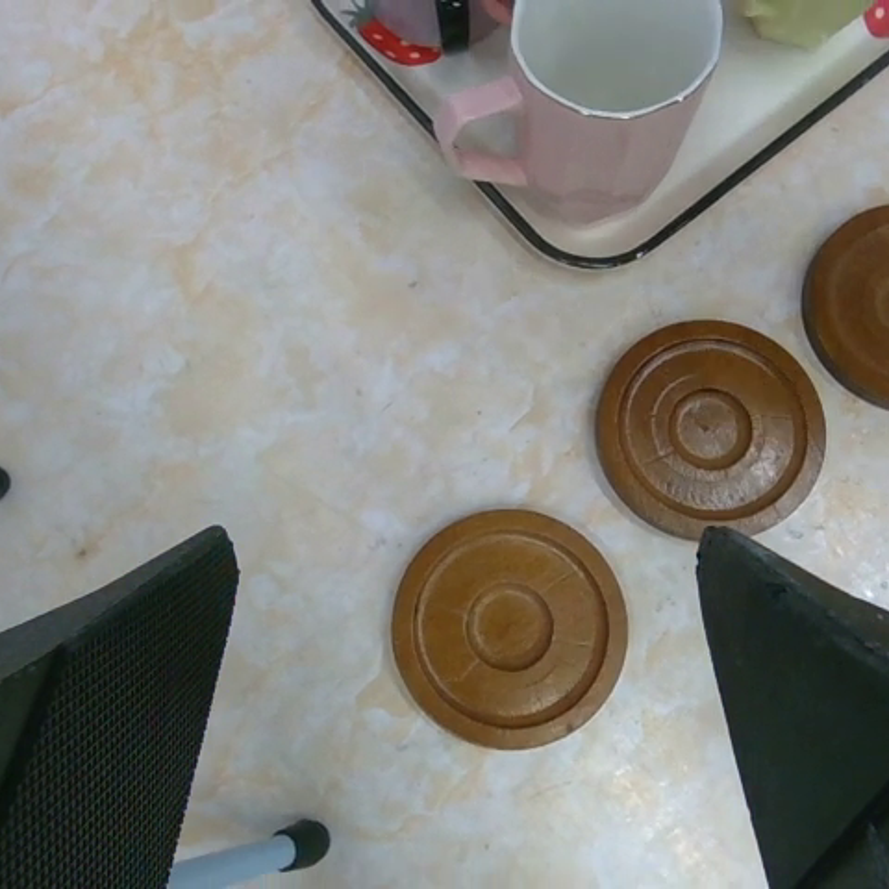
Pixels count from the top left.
If air were blown at the tray at x=782, y=84 from the outside inward toward the photo's middle, which way would the tray at x=782, y=84 be pushed, right or left? -> Left.
To shove the tray at x=782, y=84 toward the middle of the image, which side of it do you press on, left or right? -> Right.
Suppose two grippers wait at opposite side edges of the image. Which one, left or right, has the longer reach to the pale pink cup at x=612, y=56? -> Left.
Pushing it toward the image centre, which direction does the pale pink cup at x=612, y=56 go: right or left? -> Left.
